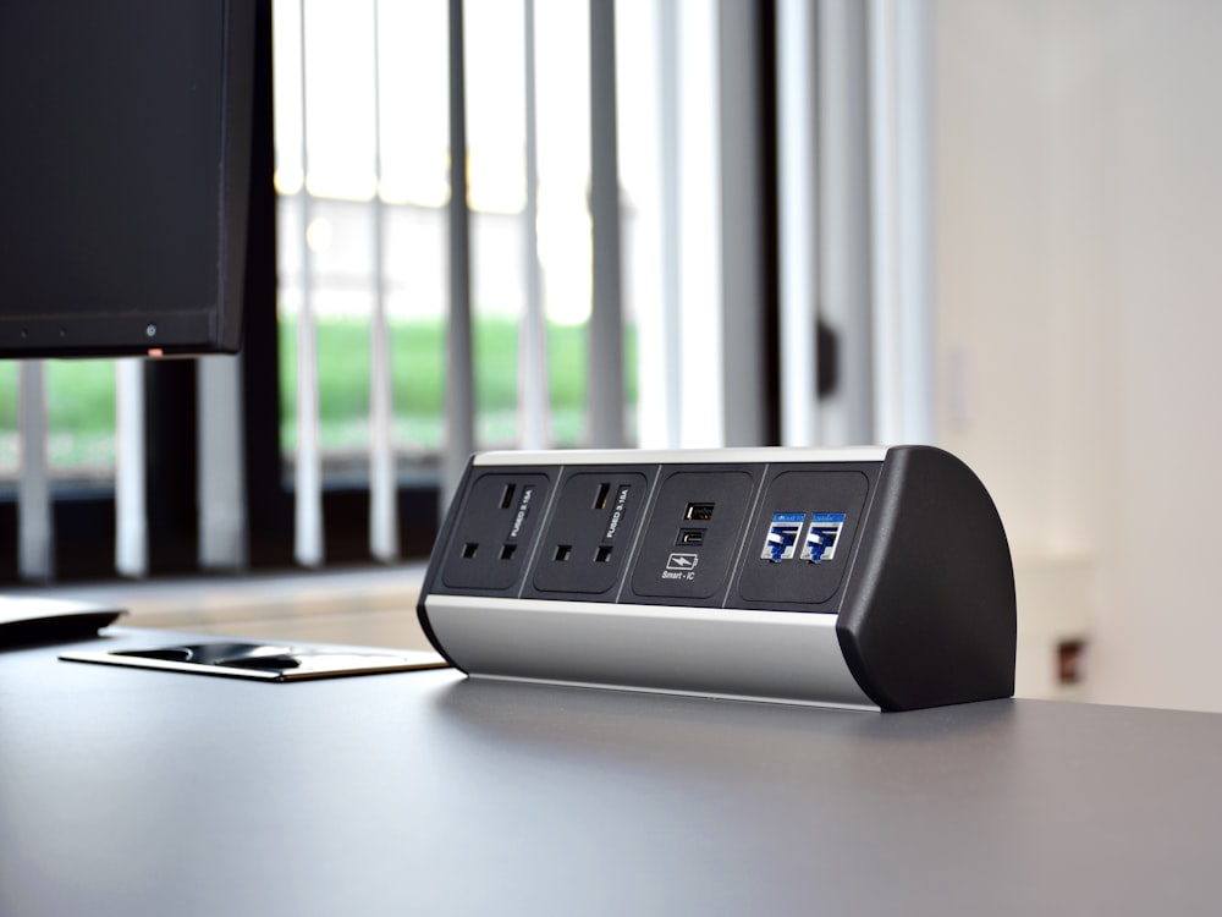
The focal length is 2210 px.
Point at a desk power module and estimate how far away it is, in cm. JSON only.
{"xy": [731, 574], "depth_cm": 95.0}
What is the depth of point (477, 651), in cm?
104.2
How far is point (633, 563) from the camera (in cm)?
98.9
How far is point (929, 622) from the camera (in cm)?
92.0
